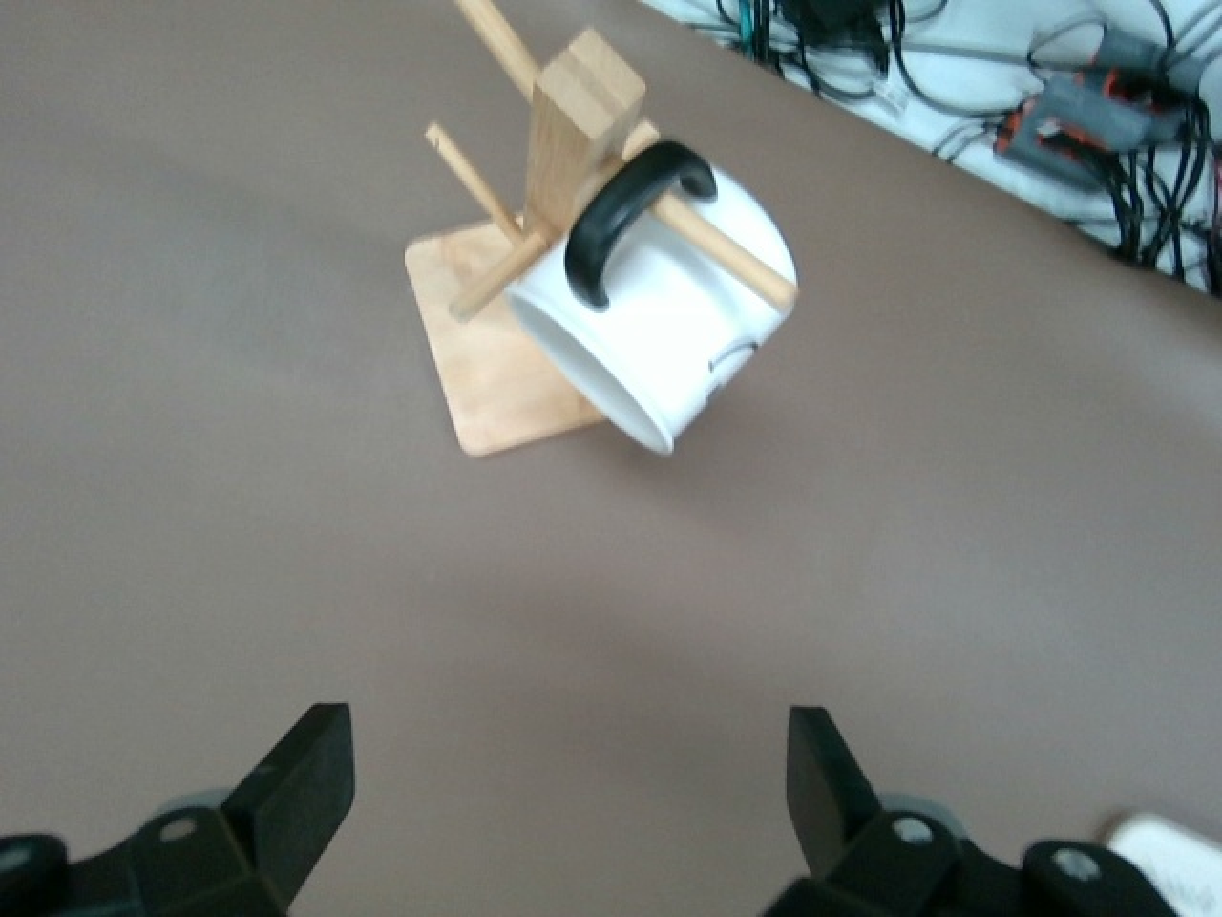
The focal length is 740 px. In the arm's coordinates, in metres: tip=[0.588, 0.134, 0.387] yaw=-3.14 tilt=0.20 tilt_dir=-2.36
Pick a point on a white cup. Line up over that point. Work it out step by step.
White cup: at (680, 323)
Spot straight below the gripper: (529, 579)
Error right in the image: about 0.050 m
Error up in the image: about 0.120 m
Image right, in the arm's axes = (cos(yaw), sin(yaw)) = (cos(-3.14), sin(-3.14)) = (-1.000, -0.002)
Image up, in the arm's axes = (-sin(yaw), cos(yaw)) = (0.002, -1.000)
Move = error right * image right + error up * image up = 0.050 * (-1.000, -0.002) + 0.120 * (0.002, -1.000) = (-0.050, -0.120) m
New position = tip + move = (0.588, 0.134) + (-0.050, -0.120) = (0.538, 0.014) m
Length of the move = sqrt((-0.050)^2 + (-0.120)^2) = 0.130 m
Lined up already (within 0.02 m)? 0.130 >= 0.02, so no
